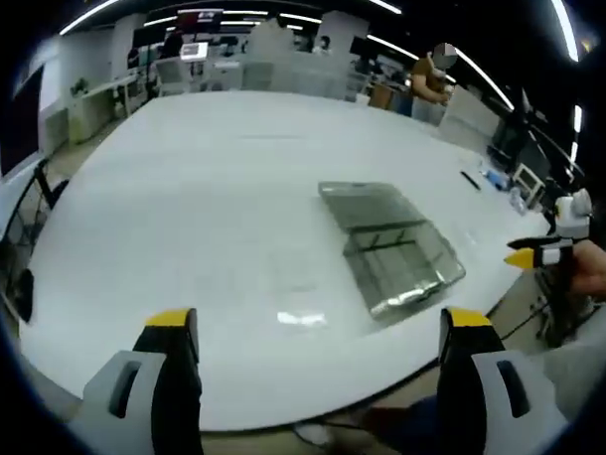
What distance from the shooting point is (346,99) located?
1141 millimetres

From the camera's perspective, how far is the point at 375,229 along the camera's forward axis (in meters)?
0.288

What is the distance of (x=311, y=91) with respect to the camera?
3.439 ft

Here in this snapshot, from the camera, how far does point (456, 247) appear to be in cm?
34.7

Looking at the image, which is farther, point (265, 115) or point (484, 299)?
point (265, 115)

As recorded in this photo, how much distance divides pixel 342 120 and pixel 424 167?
363 mm

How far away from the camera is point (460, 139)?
1.016 metres

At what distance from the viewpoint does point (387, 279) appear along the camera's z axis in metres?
0.275

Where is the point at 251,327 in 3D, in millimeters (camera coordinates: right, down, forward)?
(-56, 107, 205)

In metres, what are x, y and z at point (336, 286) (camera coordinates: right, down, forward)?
(0.041, 0.075, 0.258)

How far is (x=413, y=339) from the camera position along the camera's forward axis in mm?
215

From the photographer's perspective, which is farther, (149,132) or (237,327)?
(149,132)

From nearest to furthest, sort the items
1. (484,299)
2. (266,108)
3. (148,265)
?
(148,265), (484,299), (266,108)

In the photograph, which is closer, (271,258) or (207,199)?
(271,258)

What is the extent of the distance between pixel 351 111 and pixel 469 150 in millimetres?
999

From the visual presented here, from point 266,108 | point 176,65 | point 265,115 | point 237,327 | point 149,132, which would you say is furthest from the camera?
point 176,65

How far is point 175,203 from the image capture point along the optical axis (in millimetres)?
305

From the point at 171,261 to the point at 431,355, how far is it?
36.0 cm

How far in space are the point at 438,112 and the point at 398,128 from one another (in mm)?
819

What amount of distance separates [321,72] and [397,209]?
1.064m

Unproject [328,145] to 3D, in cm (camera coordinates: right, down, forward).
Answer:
(6.7, -22.1, 53.7)

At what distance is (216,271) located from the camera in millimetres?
243

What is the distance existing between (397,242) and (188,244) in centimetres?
31.9
